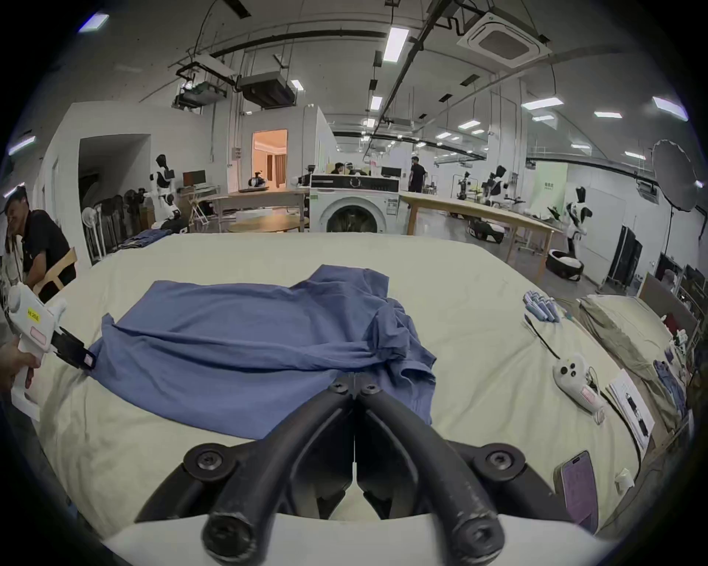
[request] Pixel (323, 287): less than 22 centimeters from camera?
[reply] no
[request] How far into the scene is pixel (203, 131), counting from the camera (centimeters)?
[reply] 378.6 centimeters
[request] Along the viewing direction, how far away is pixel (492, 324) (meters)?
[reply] 0.381 meters
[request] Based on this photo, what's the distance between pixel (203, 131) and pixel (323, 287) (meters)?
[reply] 6.821 meters
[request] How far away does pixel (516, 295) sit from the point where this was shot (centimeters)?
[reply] 50.6 centimeters
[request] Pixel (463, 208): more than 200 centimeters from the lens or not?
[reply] no
